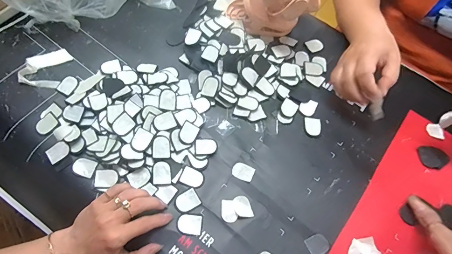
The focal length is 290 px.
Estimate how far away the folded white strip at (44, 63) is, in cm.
46.7
